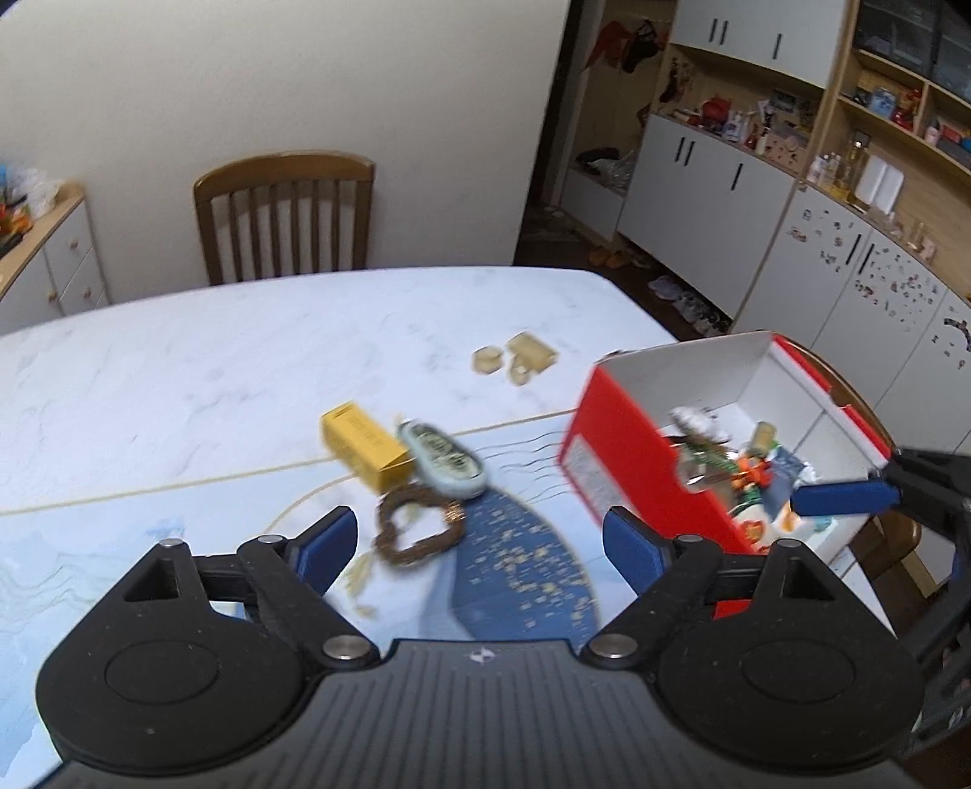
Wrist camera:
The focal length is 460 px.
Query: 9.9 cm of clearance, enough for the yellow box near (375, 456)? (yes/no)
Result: yes
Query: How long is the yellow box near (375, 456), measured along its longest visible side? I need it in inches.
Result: Roughly 3.3 in at its longest.
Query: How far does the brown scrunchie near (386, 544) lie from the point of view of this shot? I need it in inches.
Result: Somewhere near 11.4 in.
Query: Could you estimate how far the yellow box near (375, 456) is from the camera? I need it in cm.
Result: About 32.5 cm.
